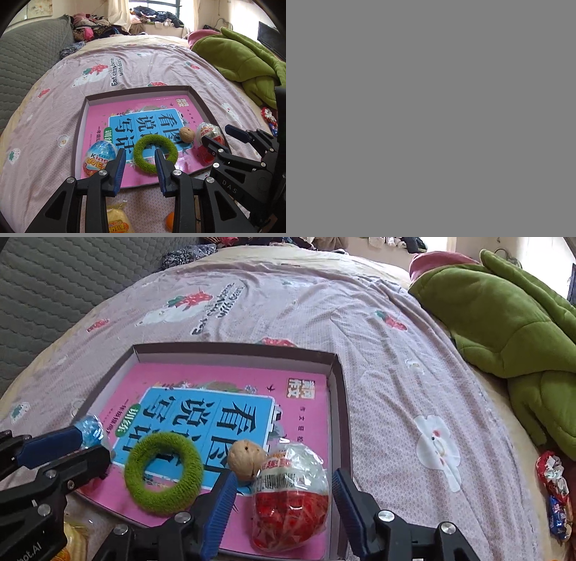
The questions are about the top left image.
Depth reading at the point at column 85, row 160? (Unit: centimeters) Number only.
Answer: 14.3
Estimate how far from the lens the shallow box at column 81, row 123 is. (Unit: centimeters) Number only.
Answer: 22.3
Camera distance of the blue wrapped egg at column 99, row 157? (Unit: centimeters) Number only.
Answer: 13.9
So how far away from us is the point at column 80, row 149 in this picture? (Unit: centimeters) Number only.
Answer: 19.4
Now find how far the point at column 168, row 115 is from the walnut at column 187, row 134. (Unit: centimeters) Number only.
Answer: 7.7
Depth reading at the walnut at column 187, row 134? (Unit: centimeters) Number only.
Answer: 19.3
